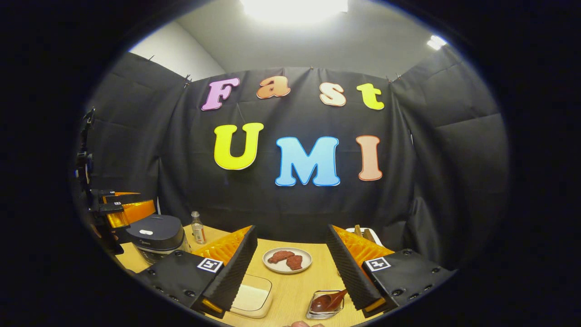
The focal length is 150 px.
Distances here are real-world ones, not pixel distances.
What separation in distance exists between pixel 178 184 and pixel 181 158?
0.653 ft

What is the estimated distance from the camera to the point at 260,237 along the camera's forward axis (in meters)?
0.758

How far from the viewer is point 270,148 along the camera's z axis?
81.3 centimetres

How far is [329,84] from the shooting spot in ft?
2.910

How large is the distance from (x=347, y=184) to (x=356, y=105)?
0.609 meters

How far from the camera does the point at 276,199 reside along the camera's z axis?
78.1 centimetres

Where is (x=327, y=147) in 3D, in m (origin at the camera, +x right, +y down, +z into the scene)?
(0.200, -0.125, 0.804)

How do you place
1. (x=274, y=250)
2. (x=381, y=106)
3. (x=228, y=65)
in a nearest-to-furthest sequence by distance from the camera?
(x=274, y=250) → (x=381, y=106) → (x=228, y=65)

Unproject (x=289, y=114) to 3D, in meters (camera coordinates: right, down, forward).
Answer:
(-0.016, -0.369, 0.840)

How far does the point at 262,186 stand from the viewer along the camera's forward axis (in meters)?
0.790

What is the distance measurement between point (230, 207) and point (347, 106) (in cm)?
104.5

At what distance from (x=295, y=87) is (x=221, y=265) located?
1072mm

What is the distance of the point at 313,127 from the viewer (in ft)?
2.712

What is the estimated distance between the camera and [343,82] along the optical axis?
0.885m

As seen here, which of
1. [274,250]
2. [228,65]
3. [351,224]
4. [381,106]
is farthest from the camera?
[228,65]

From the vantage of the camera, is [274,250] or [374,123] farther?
[374,123]

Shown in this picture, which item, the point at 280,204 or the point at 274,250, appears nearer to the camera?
the point at 274,250

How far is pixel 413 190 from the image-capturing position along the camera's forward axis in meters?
0.703

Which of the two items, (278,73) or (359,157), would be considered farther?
(278,73)

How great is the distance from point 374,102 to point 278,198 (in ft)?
3.330

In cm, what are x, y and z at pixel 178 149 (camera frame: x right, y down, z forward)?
(-80.0, -14.3, 78.1)

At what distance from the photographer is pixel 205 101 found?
85.2cm

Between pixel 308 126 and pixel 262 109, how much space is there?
1.071ft
